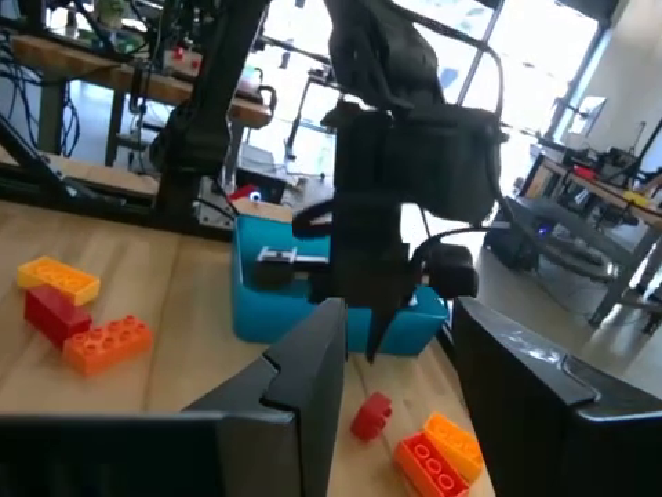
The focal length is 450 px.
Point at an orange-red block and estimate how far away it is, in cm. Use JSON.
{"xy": [113, 343], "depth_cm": 38.8}
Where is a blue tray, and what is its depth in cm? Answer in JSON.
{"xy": [269, 311], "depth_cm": 46.2}
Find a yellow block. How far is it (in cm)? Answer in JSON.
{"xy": [43, 271], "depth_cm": 43.4}
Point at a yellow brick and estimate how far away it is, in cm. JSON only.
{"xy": [457, 443], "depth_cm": 41.9}
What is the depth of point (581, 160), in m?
3.542
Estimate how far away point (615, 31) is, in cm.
445.5
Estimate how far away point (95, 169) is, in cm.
71.2
